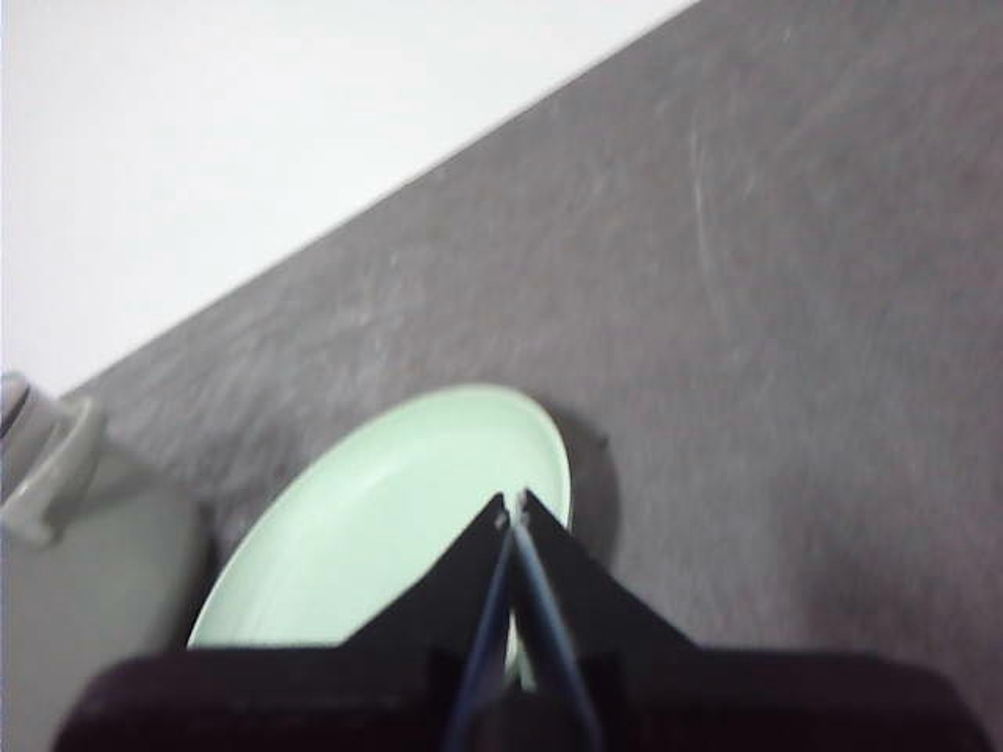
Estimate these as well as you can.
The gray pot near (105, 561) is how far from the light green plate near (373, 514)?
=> Roughly 0.122 metres in a straight line.
